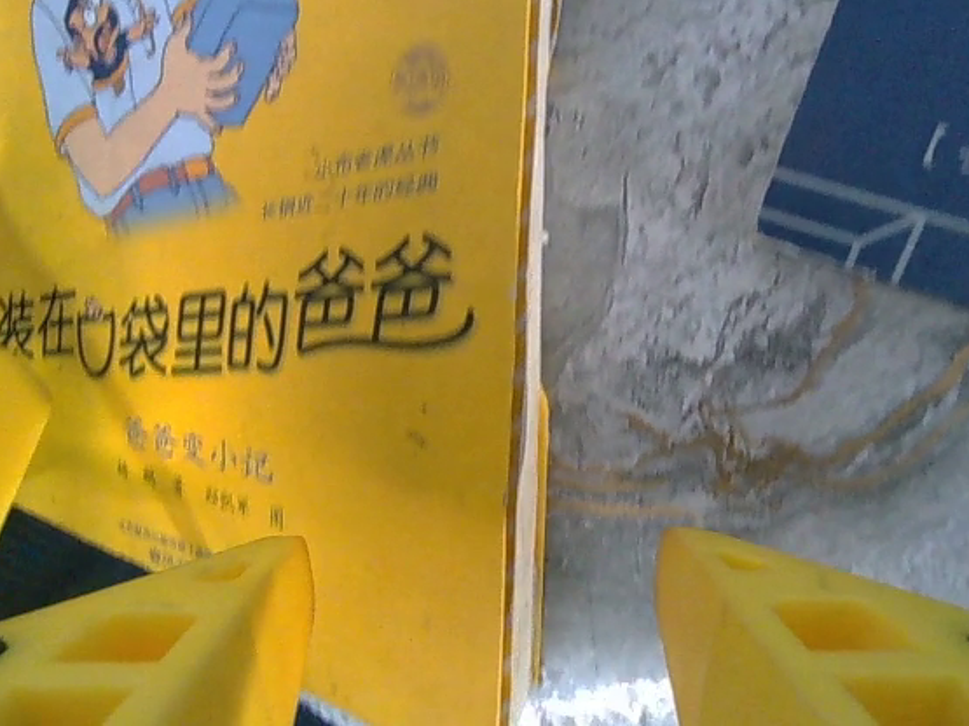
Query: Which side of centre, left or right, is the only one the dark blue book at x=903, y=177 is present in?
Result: Right
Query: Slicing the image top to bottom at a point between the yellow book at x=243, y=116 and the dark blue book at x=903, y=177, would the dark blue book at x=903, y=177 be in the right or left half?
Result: Right
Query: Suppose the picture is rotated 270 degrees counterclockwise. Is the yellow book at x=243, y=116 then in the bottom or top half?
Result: Top
